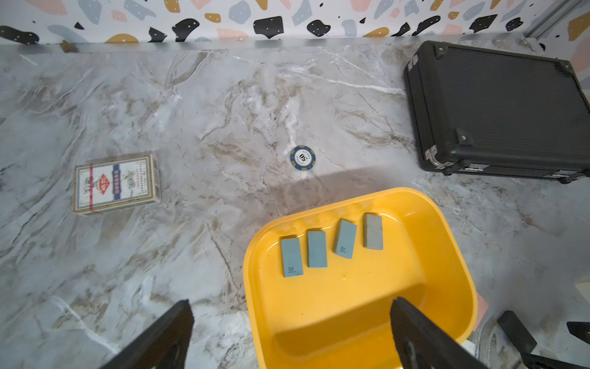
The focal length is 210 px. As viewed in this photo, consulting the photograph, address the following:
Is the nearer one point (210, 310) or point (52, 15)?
point (210, 310)

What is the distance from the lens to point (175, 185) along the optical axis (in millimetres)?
286

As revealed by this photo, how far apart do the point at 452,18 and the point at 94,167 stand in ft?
2.312

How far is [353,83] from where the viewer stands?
37.9 centimetres

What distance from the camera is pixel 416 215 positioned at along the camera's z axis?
279 mm

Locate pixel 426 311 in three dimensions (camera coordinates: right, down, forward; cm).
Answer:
(17.7, 14.6, 27.1)

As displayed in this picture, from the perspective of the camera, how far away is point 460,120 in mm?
302

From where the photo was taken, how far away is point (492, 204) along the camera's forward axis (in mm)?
343

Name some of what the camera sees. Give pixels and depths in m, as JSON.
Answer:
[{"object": "yellow storage box", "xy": [335, 306], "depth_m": 0.264}, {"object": "card pack", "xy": [116, 183], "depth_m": 0.260}]

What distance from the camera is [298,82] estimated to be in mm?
364

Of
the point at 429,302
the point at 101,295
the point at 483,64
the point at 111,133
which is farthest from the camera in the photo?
the point at 483,64

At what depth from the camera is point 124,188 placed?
0.259 m

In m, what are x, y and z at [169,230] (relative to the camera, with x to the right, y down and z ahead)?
(-0.159, 0.046, 0.269)

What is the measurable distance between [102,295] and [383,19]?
627mm

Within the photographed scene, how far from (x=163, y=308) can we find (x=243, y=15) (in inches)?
17.39

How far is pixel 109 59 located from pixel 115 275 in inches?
12.29

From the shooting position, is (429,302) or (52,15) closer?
(429,302)

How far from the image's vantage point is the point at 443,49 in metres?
0.337
